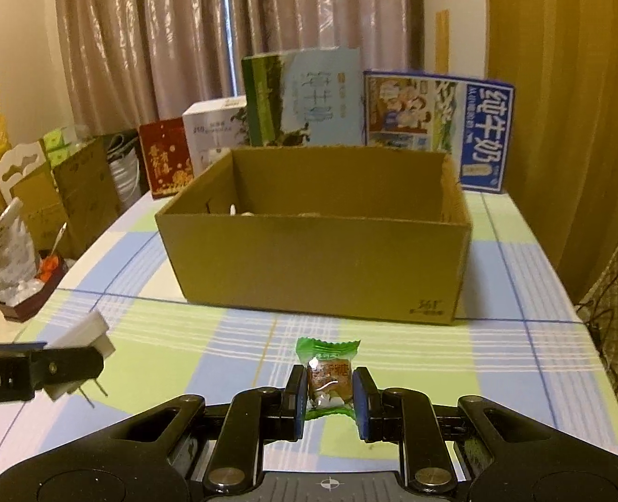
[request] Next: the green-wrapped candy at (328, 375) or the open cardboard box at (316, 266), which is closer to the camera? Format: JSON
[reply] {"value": "green-wrapped candy"}
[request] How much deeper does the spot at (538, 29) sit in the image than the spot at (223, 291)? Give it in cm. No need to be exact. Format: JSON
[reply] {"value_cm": 9}
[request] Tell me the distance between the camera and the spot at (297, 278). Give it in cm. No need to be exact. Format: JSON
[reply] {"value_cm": 38}
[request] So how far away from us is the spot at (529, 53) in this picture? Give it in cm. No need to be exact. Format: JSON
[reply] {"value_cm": 55}
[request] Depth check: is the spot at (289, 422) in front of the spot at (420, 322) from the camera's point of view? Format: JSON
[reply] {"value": true}
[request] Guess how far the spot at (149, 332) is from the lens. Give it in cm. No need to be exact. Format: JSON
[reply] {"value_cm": 40}
